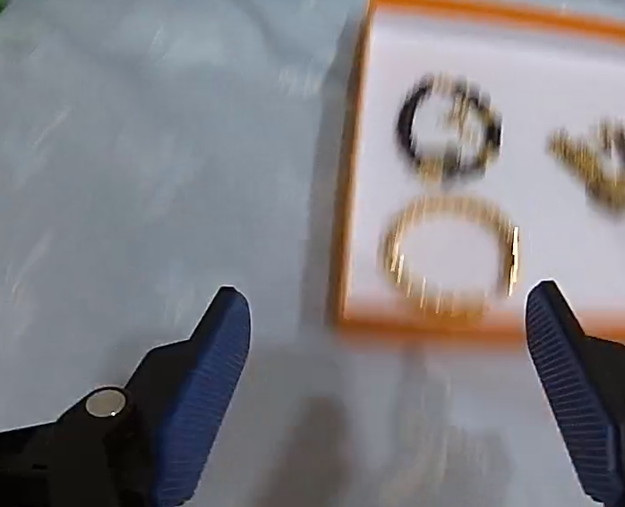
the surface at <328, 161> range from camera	26.5 centimeters
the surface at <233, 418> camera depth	19.2 centimeters
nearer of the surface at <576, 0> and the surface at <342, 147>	the surface at <342, 147>
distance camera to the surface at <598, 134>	27.2 centimeters
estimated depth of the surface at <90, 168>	25.6 centimeters
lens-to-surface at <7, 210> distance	23.9 centimeters
